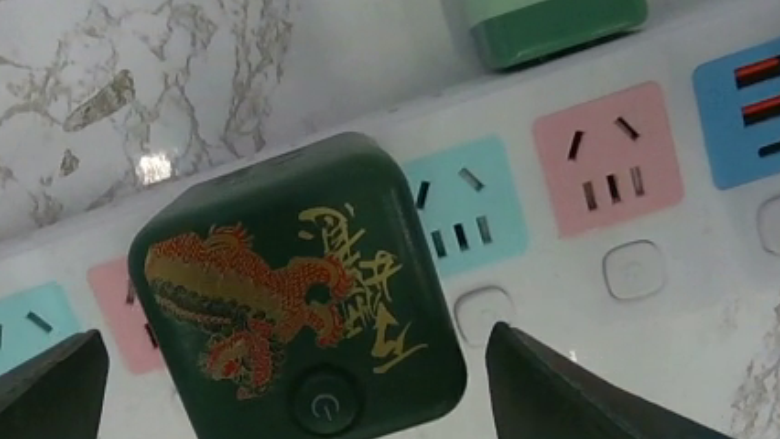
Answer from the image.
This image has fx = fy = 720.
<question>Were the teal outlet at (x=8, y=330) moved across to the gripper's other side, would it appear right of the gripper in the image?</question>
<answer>Yes</answer>
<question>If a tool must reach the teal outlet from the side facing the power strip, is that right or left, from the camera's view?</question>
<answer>Right</answer>
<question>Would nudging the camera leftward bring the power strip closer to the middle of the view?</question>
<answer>No</answer>
